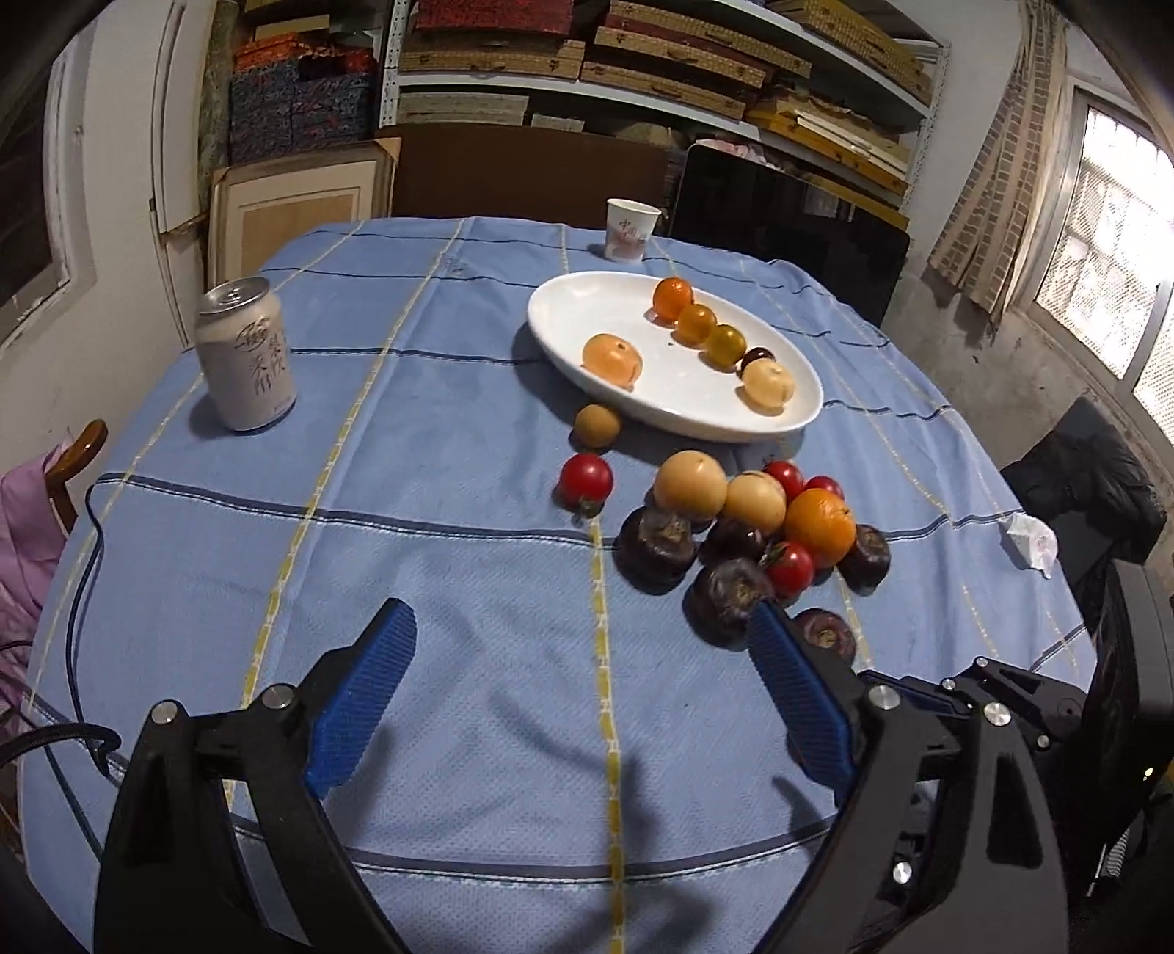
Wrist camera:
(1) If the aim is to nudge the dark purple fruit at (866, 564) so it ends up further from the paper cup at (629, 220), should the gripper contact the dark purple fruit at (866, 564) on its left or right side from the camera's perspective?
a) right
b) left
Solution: b
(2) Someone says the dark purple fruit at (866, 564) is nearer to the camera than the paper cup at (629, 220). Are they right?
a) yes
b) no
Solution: a
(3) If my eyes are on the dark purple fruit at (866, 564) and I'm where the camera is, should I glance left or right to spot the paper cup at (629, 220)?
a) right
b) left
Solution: b
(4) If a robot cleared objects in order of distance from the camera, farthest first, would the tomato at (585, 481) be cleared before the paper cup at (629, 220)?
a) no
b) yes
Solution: a
